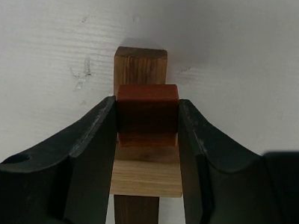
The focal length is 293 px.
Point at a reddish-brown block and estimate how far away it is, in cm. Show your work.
Location: (148, 102)
Edges: (147, 85), (147, 146)
Size in the image = 146 - 85 = 61 px
Real size: about 3.0 cm
Depth = focal length * real size / size in the image = 293 * 3.0 / 61 = 14.4 cm
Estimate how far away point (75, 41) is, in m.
0.17
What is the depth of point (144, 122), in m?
0.14
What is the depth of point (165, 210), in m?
0.23
